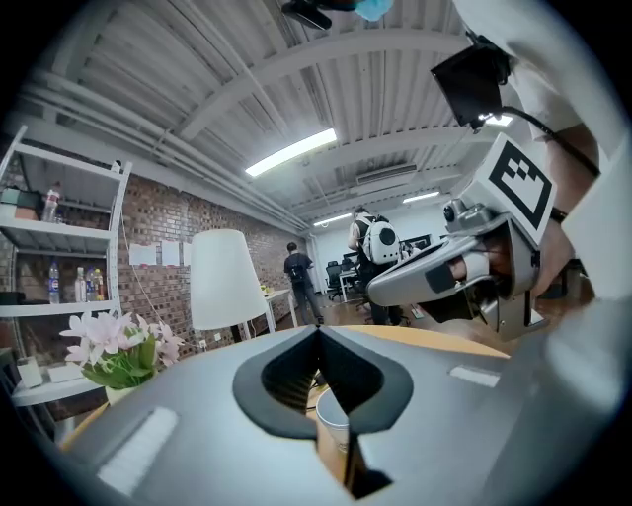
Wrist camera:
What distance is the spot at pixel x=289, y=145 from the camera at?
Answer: I'd estimate 139.9cm.
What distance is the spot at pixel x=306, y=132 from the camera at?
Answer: I'd estimate 182.9cm.
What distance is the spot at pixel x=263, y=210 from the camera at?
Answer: I'd estimate 337.1cm.
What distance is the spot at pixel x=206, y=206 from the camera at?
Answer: I'd estimate 188.9cm.
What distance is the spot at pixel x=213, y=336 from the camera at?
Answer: I'd estimate 152.1cm.
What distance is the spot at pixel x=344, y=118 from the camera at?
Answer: I'd estimate 164.6cm.
